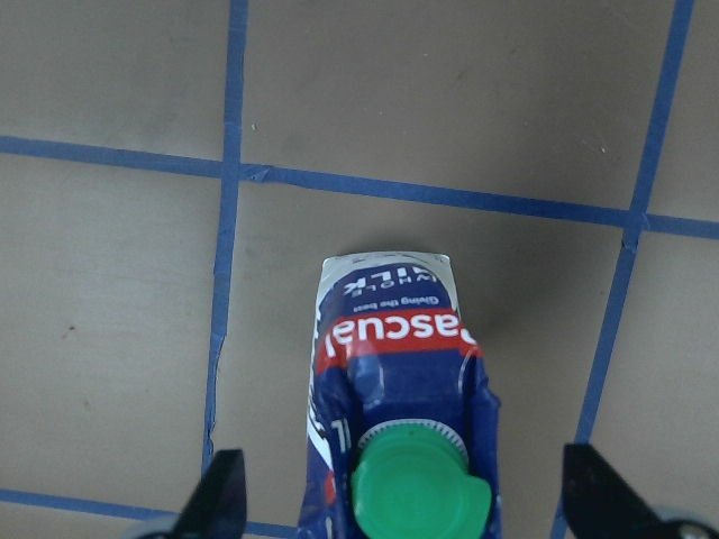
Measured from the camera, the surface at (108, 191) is 311mm away.
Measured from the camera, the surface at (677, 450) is 338mm away.
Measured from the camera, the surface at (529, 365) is 328mm away.
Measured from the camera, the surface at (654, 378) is 327mm away.
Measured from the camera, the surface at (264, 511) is 357mm away.
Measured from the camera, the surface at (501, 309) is 320mm away.
